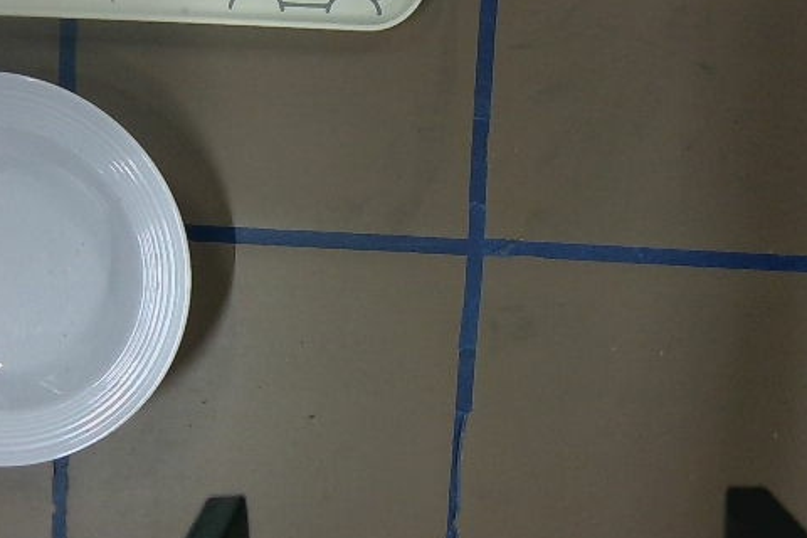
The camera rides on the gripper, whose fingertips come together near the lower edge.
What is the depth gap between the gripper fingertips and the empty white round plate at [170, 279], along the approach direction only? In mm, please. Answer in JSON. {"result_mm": 288}
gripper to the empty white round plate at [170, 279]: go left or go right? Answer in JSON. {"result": "left"}
